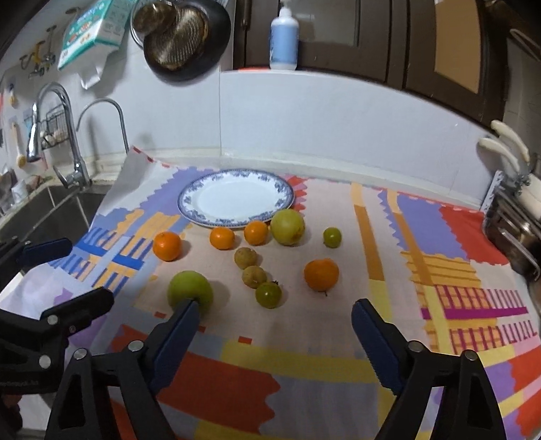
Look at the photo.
In this picture, how far from the camera is the patchwork cloth at (308, 357)?
a. 177 millimetres
b. 90 millimetres
-> a. 177 millimetres
Tell me the distance from the camera to the point at (382, 91).
a. 353 millimetres
b. 202 millimetres
c. 66 millimetres
d. 116 millimetres
-> a. 353 millimetres
Between the point at (451, 265) and the point at (301, 301), which is at greater depth?
a. the point at (451, 265)
b. the point at (301, 301)
-> a. the point at (451, 265)
Give me the range from the camera to the point at (261, 242).
a. 531 millimetres
b. 926 millimetres
c. 304 millimetres
-> c. 304 millimetres
distance from camera to the point at (312, 95)?
a. 196 millimetres
b. 396 millimetres
-> b. 396 millimetres
If you stretched a string from the patchwork cloth at (308, 357) straight to the point at (355, 338), how long would it be?
a. 55 millimetres
b. 37 millimetres
-> a. 55 millimetres
For this image, determine the depth of the point at (355, 338).
a. 302 millimetres
b. 474 millimetres
c. 122 millimetres
d. 192 millimetres
-> d. 192 millimetres
Let me know the depth of the point at (251, 181).
a. 287 millimetres
b. 175 millimetres
c. 472 millimetres
d. 106 millimetres
-> c. 472 millimetres
